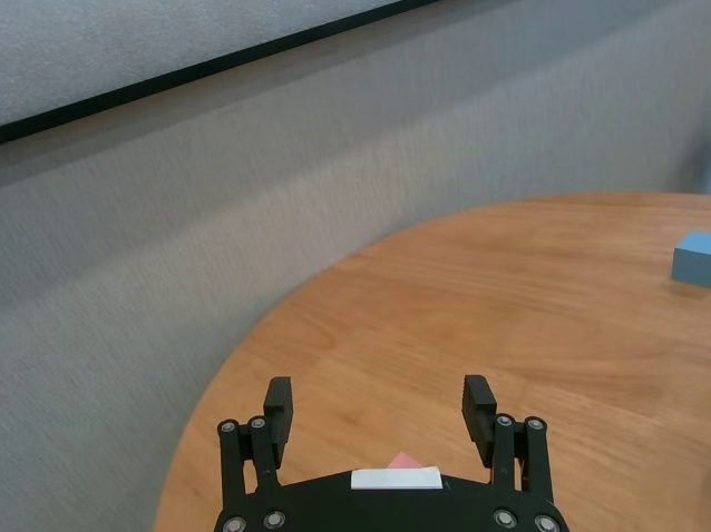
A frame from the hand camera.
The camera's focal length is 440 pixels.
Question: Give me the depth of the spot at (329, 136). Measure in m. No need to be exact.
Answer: About 0.48 metres

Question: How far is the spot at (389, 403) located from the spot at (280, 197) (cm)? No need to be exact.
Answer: About 25 centimetres

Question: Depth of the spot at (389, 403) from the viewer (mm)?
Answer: About 325 millimetres

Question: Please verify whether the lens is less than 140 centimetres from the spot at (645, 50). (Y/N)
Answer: Y

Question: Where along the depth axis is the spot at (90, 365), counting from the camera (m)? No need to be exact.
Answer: About 0.41 metres

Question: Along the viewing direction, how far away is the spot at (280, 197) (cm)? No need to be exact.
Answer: About 47 centimetres

